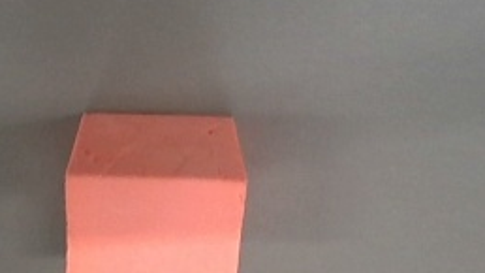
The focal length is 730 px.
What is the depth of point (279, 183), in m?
0.316
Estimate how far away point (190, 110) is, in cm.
30.2
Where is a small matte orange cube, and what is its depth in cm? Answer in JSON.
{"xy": [153, 217], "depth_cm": 25.3}
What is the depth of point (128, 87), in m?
0.298
